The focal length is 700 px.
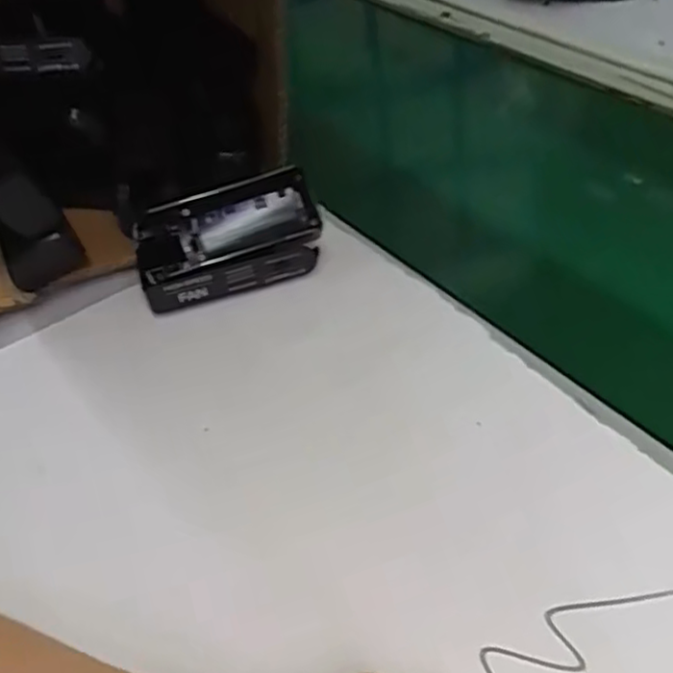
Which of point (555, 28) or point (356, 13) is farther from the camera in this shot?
point (356, 13)

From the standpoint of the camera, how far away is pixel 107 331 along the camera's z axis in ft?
1.444

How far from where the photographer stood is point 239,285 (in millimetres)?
434

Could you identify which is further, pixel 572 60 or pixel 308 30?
pixel 308 30

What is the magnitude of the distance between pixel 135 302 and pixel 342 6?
1.922ft

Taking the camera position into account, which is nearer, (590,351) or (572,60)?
(590,351)

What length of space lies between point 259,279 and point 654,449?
0.242m

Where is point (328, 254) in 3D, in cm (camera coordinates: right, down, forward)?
(-0.5, -5.2, 44.8)

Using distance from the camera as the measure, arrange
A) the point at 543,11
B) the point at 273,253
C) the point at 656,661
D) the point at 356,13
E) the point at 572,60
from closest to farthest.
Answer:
1. the point at 656,661
2. the point at 273,253
3. the point at 572,60
4. the point at 543,11
5. the point at 356,13

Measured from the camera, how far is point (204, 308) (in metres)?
0.441

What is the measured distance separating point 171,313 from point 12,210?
107mm

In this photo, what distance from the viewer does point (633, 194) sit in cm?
50.9

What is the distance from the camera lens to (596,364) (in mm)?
439

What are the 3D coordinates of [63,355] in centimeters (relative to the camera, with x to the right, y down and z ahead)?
(-16.5, 1.1, 42.6)

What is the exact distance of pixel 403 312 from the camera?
419mm

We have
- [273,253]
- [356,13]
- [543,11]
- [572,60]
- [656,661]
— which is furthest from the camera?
[356,13]

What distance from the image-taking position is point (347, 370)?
43.5 centimetres

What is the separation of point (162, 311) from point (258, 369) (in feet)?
0.232

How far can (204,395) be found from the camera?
0.454 metres

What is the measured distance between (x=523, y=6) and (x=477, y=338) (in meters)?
0.543

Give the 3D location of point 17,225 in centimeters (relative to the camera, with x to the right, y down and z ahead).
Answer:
(-18.7, -6.5, 41.1)

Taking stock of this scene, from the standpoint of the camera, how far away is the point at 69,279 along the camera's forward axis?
1.488 feet

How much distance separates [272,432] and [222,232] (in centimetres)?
13.2
